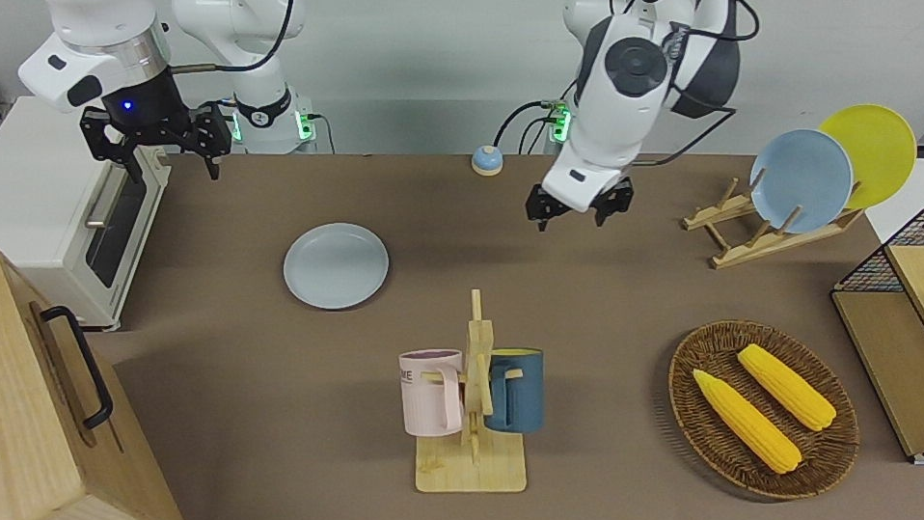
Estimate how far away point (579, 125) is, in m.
0.719
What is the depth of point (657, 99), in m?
0.635
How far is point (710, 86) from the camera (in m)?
0.681
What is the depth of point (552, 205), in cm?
87.4
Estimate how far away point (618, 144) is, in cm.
68.8
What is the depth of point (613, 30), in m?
0.687
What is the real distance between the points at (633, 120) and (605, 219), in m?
0.283
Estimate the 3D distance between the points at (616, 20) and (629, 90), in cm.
12.6
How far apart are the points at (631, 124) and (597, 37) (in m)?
0.124
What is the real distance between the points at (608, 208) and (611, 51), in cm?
29.1
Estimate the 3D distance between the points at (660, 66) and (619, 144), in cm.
9.8
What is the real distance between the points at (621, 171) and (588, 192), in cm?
5.5
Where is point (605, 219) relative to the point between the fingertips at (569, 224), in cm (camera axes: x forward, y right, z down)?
-2.2, 5.1, -0.6
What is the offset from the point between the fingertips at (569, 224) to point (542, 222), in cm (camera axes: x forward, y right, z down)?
-2.9, -4.8, -0.1
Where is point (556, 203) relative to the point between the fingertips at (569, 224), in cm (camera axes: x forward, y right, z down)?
-5.8, -3.3, -2.8
